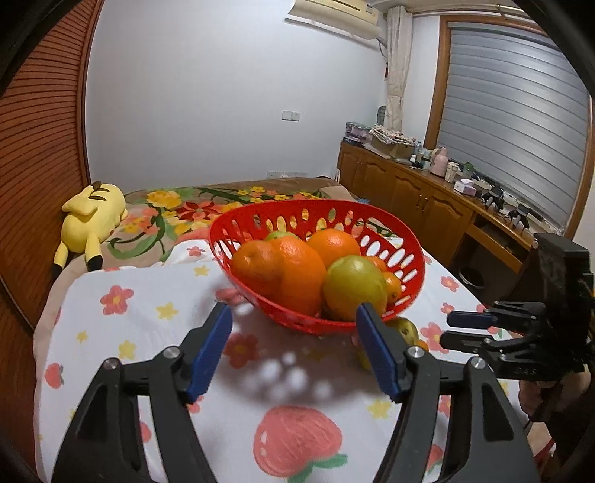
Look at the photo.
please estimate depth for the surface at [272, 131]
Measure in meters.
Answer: Depth: 1.906 meters.
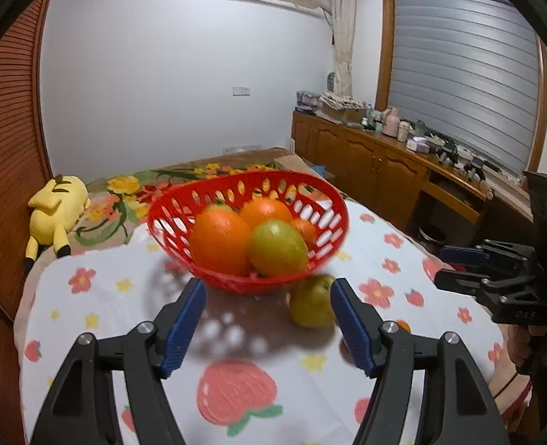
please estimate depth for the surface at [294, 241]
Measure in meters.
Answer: Depth: 0.216 meters.
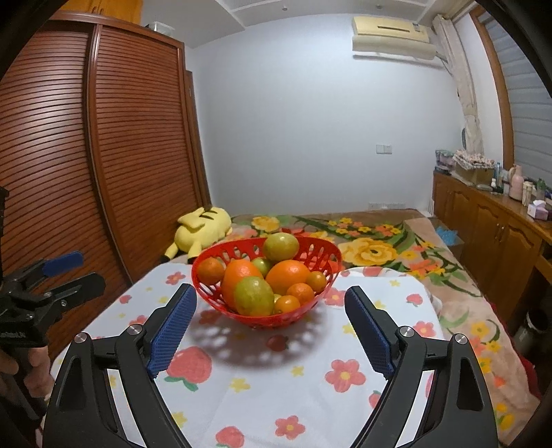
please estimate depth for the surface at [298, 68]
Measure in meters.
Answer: Depth: 1.661 meters.
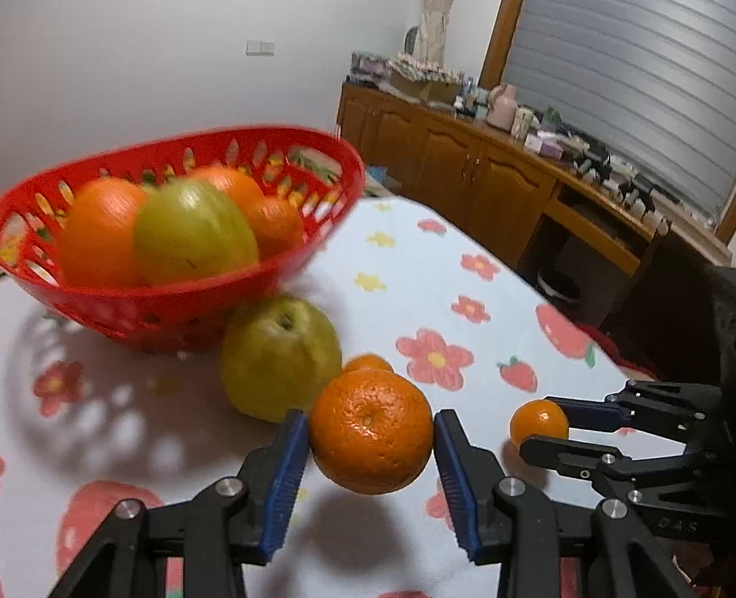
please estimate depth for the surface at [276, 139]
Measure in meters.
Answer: Depth: 0.277 meters.
